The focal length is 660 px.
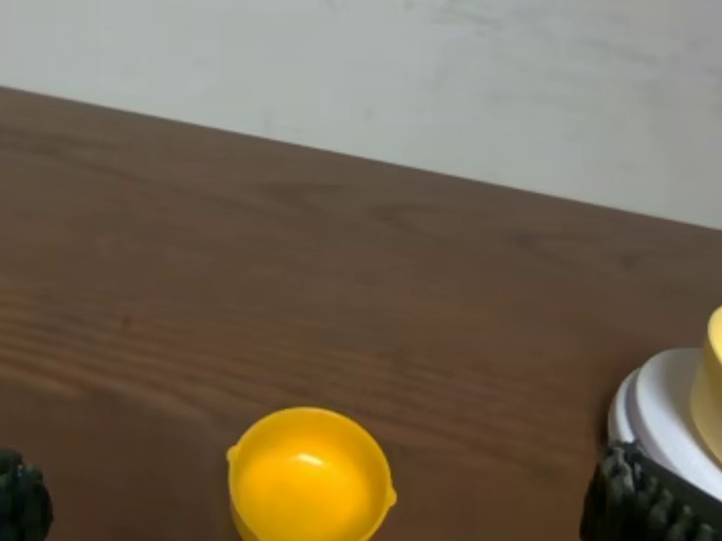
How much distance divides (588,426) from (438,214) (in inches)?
8.98

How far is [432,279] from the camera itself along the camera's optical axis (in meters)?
0.457

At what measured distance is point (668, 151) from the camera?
0.617 m

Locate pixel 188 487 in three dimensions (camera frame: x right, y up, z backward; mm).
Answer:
(-74, -92, -278)

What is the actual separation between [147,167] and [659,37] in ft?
1.433

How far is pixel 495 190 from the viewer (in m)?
0.608

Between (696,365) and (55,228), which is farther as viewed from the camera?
(55,228)

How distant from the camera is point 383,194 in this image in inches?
21.75

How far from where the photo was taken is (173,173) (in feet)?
1.666

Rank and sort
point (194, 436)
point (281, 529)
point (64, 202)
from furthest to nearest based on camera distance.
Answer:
point (64, 202) > point (194, 436) > point (281, 529)

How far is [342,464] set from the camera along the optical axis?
282mm

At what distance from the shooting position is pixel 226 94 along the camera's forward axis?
582 millimetres

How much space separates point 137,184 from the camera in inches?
18.94

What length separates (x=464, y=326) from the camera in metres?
0.418

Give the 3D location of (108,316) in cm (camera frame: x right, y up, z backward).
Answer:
(-13.8, -2.5, -35.4)

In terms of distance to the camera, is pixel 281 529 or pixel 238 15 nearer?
pixel 281 529

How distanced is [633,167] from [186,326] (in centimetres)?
45.5

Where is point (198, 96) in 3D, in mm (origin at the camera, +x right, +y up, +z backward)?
(-146, 156, -582)

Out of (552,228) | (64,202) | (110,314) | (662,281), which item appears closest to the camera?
(110,314)

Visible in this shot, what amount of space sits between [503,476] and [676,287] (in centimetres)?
27.7

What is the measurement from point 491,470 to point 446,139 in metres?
0.357

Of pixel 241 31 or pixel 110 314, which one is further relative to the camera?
pixel 241 31

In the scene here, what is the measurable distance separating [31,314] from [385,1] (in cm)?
37.2
